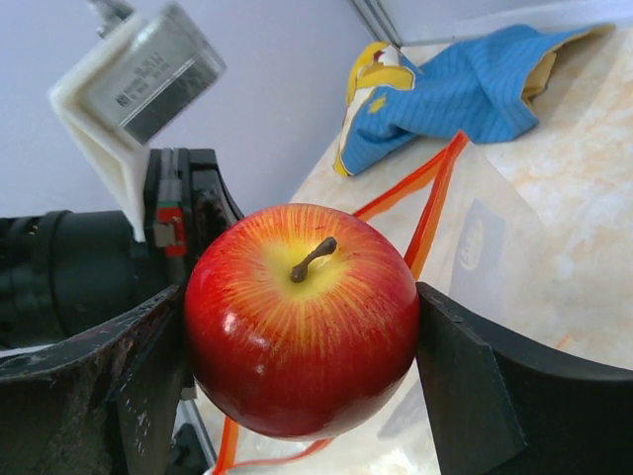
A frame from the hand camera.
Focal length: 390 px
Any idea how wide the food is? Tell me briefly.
The food measures 2.6 inches across.

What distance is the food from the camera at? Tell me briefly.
The food lies at roughly 4.0 inches from the camera.

